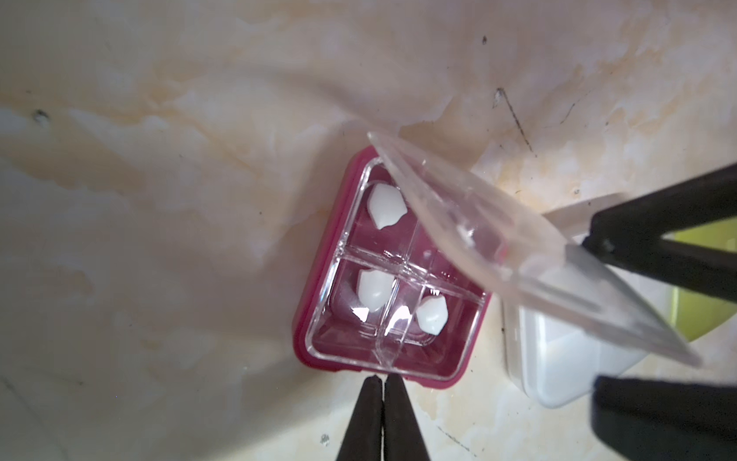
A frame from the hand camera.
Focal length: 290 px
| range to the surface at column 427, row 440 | 128 mm |
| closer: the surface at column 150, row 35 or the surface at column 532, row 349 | the surface at column 150, row 35 |
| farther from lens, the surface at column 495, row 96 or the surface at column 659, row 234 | the surface at column 495, row 96 |
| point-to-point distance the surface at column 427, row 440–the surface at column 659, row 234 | 113 mm |
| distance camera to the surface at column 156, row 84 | 80 mm |
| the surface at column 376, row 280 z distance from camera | 101 mm |
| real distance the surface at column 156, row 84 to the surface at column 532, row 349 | 157 mm |
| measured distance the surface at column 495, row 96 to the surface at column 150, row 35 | 117 mm |
